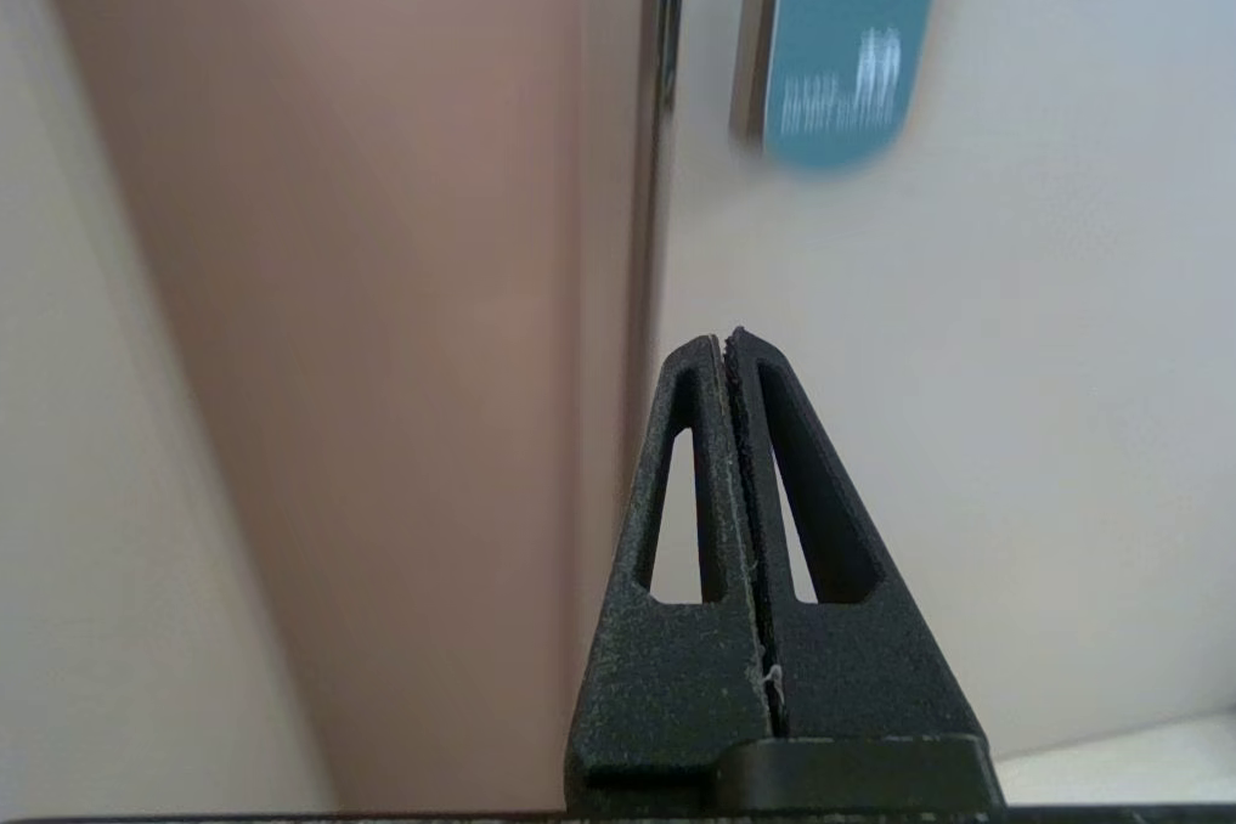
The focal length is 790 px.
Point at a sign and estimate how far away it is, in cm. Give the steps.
Position in the image: (844, 65)
Endpoints: (738, 44), (920, 65)
Apparent size = sqrt((920 - 738)**2 + (65 - 44)**2) = 183 px
True size ~ 9.8 cm
Depth = focal length * true size / apparent size = 790 * 9.8 / 183 = 42.3 cm
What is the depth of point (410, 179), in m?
0.491
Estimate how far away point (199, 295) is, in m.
0.507
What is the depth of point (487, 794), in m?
0.899
